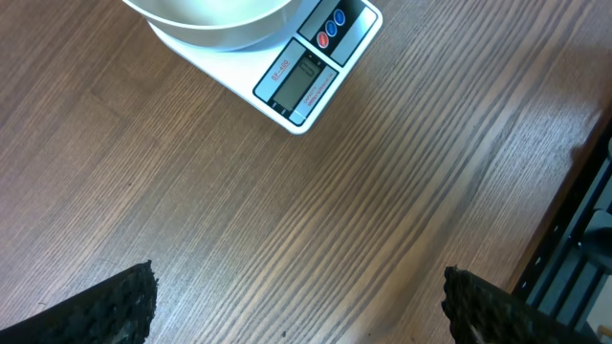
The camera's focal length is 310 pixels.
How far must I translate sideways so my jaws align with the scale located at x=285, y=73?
2.0 centimetres left.
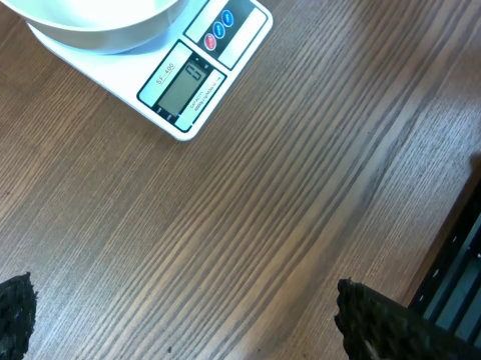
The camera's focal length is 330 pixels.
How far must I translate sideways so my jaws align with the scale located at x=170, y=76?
1.9 centimetres left.
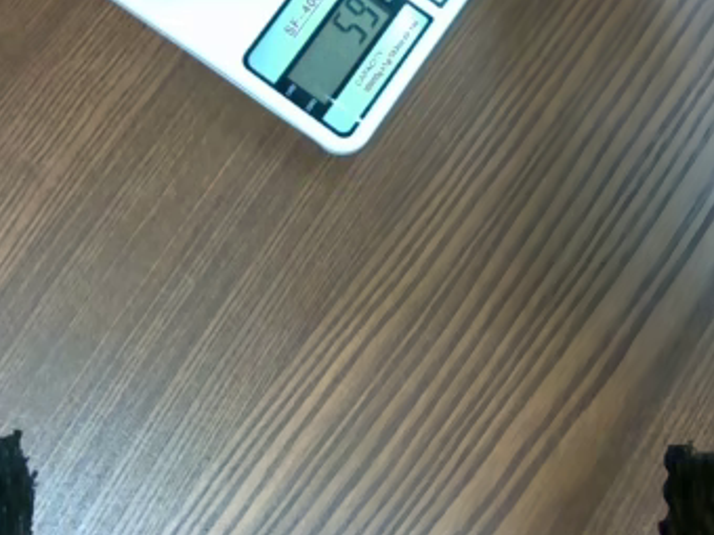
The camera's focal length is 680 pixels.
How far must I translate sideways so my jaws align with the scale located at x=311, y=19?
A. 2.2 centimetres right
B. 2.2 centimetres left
B.
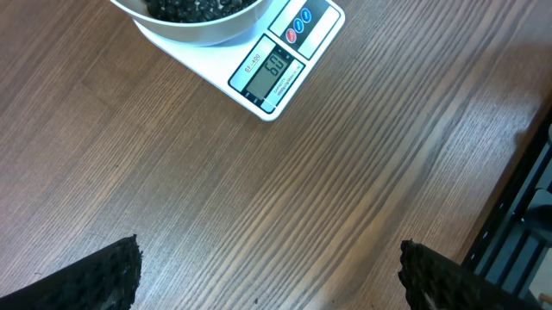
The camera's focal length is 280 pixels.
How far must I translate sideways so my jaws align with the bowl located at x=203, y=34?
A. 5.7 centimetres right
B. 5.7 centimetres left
B.
